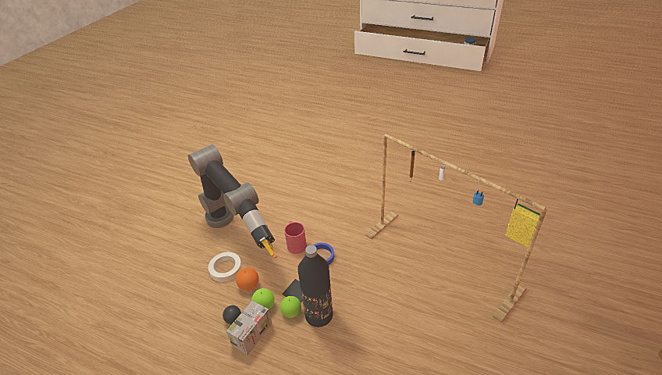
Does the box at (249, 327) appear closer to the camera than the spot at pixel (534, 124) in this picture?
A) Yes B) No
A)
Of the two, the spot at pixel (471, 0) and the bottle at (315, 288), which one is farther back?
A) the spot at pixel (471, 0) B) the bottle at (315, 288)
A)
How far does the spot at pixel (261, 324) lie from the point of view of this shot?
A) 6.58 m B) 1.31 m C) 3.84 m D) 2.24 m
B)
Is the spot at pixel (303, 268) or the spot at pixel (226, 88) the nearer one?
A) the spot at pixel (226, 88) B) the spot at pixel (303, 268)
B)
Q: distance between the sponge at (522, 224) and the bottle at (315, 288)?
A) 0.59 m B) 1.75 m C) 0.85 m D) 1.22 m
A)
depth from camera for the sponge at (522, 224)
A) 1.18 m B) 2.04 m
A)
